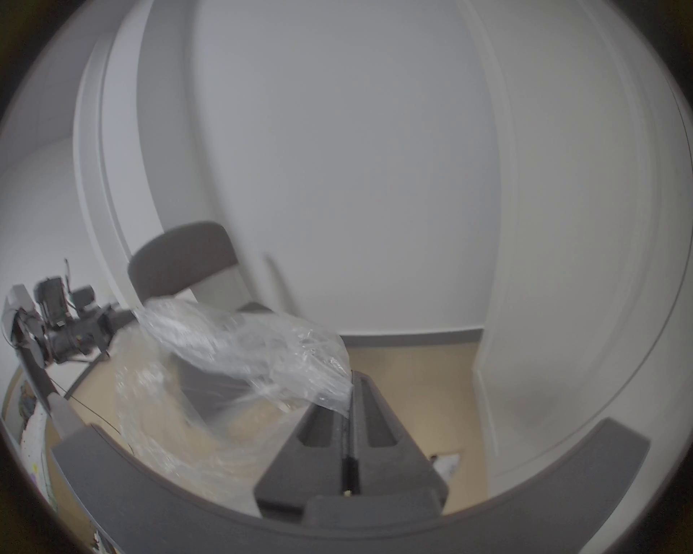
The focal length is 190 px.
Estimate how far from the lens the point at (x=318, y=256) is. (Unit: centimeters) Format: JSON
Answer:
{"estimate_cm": 74.8}
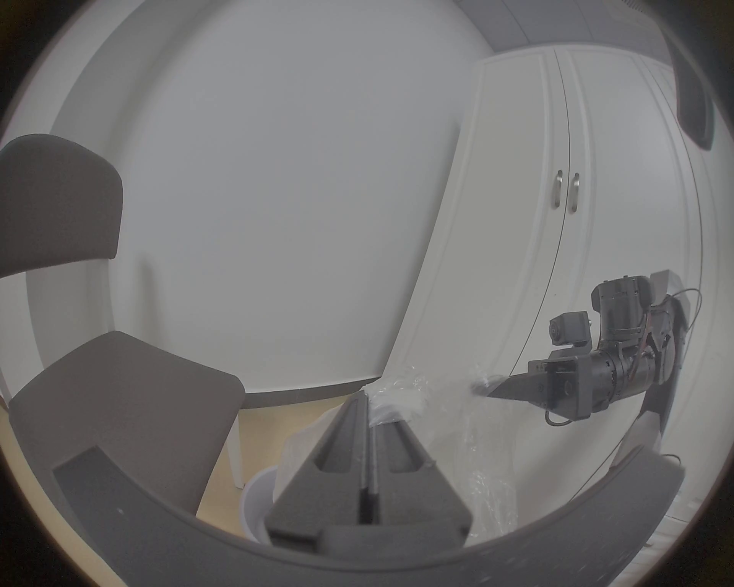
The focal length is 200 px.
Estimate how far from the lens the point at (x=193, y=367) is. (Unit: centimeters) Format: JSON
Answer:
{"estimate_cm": 29.0}
